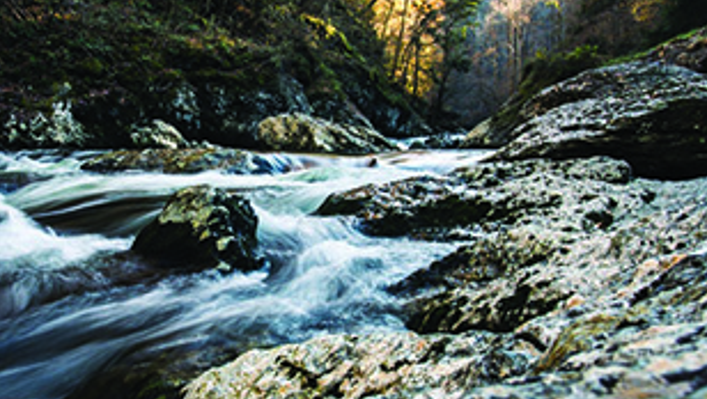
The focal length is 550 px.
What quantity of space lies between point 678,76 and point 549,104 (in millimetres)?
2868

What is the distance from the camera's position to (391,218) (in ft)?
15.0

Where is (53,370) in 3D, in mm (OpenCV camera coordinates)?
(-1567, 898, 2658)

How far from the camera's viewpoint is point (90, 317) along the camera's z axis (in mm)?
3177

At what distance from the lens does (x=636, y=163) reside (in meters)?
5.18

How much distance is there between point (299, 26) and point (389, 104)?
6.36m

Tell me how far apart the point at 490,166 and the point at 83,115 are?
8.40m

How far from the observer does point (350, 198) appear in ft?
16.6

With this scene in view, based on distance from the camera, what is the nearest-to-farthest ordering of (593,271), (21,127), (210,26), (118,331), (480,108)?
(593,271), (118,331), (21,127), (210,26), (480,108)

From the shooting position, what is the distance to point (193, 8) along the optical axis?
15.1 meters

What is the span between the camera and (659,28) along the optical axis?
67.8 ft

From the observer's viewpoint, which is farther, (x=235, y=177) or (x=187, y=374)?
(x=235, y=177)

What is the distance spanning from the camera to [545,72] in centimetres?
1789

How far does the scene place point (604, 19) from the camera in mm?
28749

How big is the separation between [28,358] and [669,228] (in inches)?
117

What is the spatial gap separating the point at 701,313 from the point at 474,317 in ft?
3.92

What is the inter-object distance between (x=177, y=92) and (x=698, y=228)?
11158 mm

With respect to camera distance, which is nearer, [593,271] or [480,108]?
[593,271]

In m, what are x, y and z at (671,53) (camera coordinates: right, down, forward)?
(6.10, -2.98, 12.63)

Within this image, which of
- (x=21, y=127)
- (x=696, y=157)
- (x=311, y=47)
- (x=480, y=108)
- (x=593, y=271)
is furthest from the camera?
(x=480, y=108)

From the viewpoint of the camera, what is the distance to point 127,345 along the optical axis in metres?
2.82

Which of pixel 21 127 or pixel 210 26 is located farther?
pixel 210 26

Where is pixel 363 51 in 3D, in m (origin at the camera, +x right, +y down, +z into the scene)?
(0.22, -7.62, 28.65)
